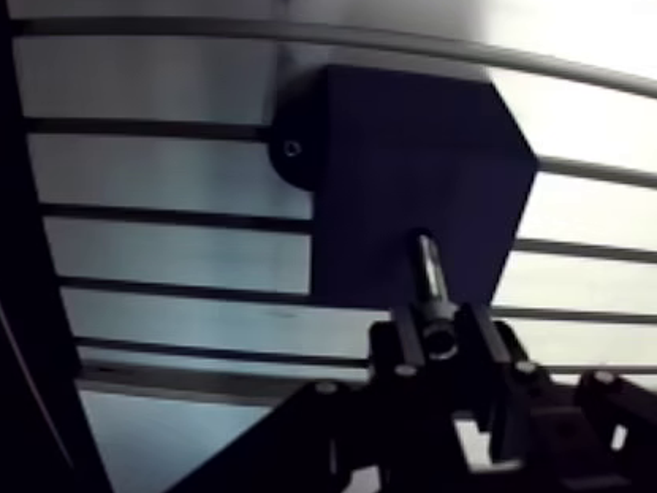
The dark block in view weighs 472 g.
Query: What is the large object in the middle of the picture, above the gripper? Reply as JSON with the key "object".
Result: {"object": "dark block with a rounded part on its left side"}
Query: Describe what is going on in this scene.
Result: A robot gripper is holding a short, shiny cylindrical piece near a dark block. The block rests on a pale metallic surface with long parallel grooves. The light is brighter on the right side, and the left edge of the view is very dark.
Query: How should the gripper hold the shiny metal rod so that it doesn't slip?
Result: Firmly, with the jaws squarely around it.
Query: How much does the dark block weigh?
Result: 472 g
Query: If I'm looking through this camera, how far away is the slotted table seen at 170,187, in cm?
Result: 28.8 cm.
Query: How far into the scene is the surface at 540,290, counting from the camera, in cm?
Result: 33.3 cm.
